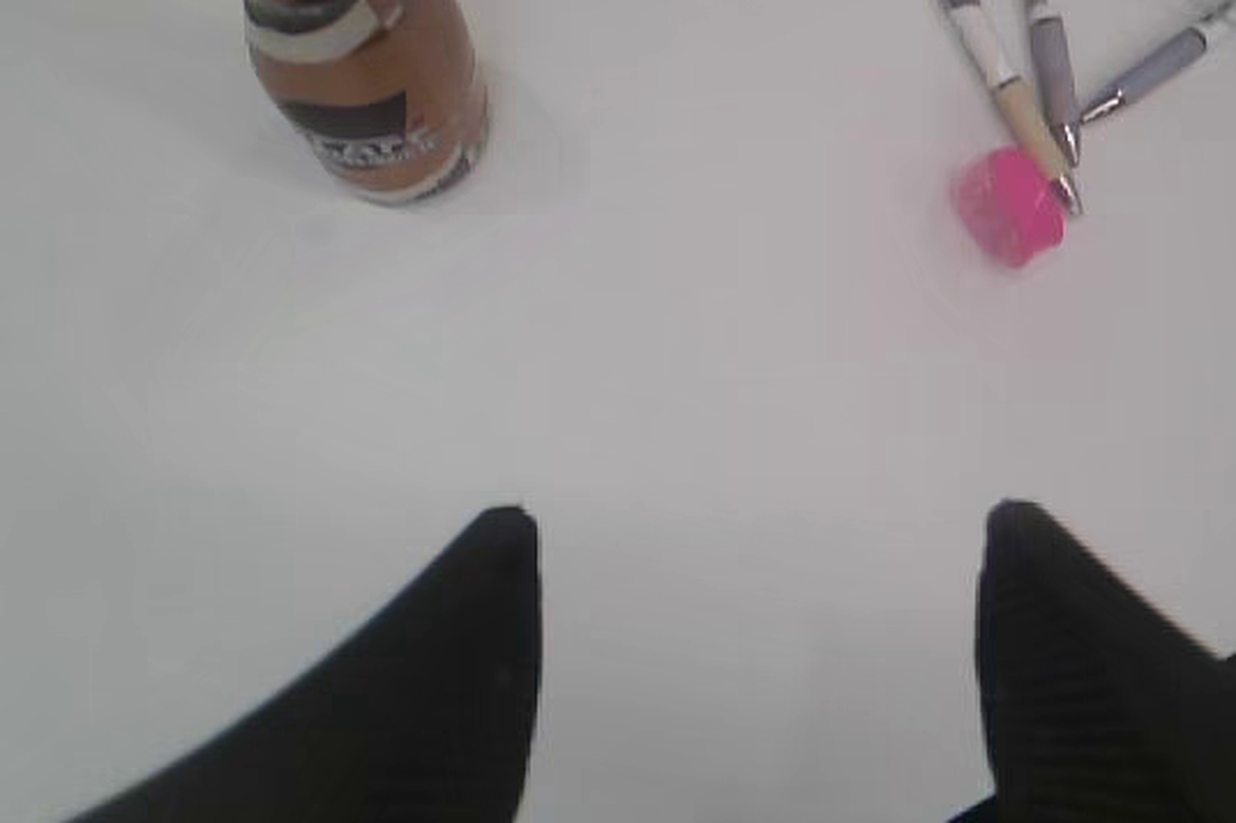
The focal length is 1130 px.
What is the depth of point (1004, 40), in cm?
41.5
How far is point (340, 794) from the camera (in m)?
0.07
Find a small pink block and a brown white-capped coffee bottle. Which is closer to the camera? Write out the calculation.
Small pink block: pixel (1006, 204), depth: about 36.8 cm
Brown white-capped coffee bottle: pixel (356, 26), depth: about 27.0 cm
Depths: 27.0 < 36.8
Closer to the camera: brown white-capped coffee bottle
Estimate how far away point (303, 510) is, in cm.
35.7
